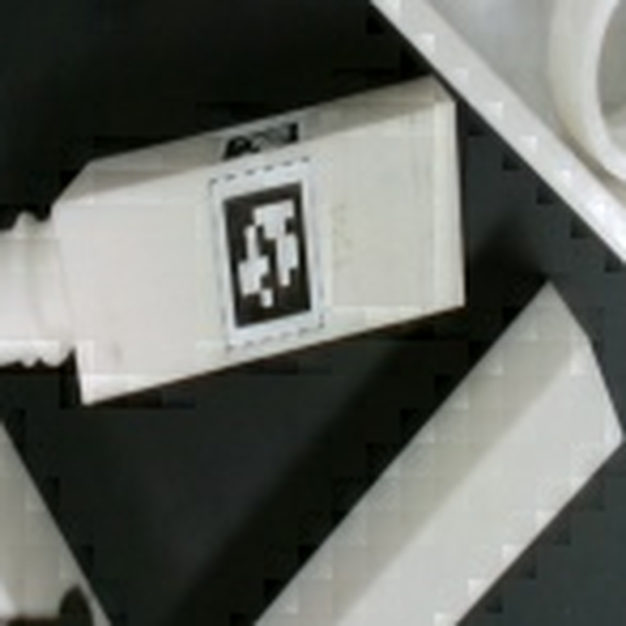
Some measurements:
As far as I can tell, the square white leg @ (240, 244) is 0.170 metres from the camera.
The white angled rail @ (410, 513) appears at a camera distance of 0.193 metres.
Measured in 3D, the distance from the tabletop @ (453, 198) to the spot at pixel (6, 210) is 0.127 metres.
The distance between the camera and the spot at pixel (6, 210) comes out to 0.197 metres.
